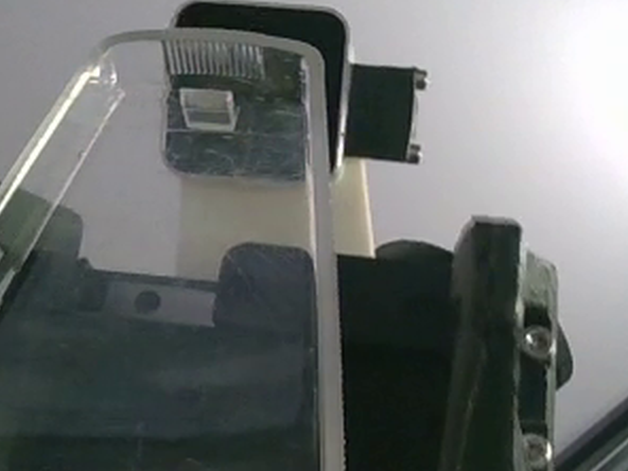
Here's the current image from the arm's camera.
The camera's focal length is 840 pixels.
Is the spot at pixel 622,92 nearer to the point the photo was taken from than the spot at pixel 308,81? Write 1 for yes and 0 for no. 0
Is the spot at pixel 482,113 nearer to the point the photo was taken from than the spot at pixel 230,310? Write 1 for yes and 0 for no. 0
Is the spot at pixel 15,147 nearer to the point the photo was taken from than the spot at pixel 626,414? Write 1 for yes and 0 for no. 1
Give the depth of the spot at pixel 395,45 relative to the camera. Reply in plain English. The spot at pixel 395,45 appears at a camera distance of 63.9 cm.
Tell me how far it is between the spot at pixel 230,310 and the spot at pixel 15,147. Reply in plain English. The distance separating the spot at pixel 230,310 and the spot at pixel 15,147 is roughly 47.7 cm.
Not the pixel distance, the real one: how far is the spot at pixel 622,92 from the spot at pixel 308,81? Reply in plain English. The estimated distance from the spot at pixel 308,81 to the spot at pixel 622,92 is 54.5 cm.
